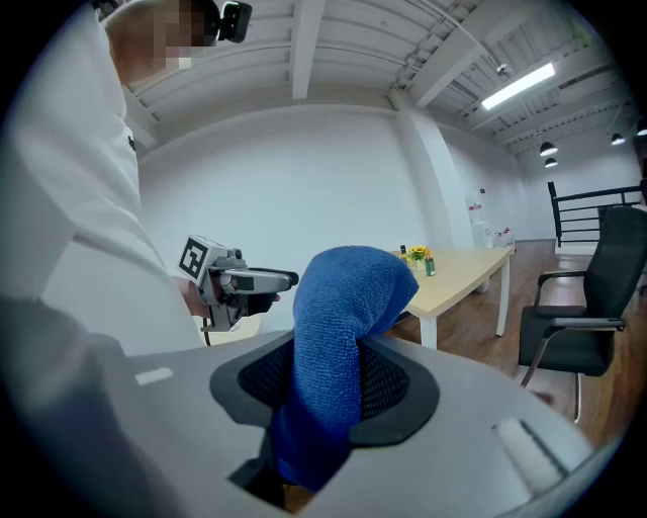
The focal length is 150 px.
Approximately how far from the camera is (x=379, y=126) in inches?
60.76

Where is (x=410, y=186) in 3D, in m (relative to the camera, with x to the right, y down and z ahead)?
(1.044, -0.860, 1.625)

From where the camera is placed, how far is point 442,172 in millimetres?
1447

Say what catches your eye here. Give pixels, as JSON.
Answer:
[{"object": "blue cloth", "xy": [339, 303]}]

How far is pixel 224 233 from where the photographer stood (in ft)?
4.109

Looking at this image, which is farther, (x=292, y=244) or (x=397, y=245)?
(x=397, y=245)

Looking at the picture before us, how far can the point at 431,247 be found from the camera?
1.693 metres

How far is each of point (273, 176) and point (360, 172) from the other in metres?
0.900

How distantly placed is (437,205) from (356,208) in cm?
103.9

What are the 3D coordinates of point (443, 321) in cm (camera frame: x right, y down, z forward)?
(125.5, 68.2, 131.8)

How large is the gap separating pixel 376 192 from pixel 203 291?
170.5 cm

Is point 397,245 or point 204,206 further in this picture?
point 397,245

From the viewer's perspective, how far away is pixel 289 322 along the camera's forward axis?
4.514 feet

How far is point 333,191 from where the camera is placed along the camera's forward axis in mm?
1440

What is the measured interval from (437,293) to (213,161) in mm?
2087

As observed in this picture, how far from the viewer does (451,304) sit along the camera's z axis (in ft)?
1.726

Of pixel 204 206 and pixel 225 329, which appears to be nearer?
pixel 225 329

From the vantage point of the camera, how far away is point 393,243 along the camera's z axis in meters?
1.580
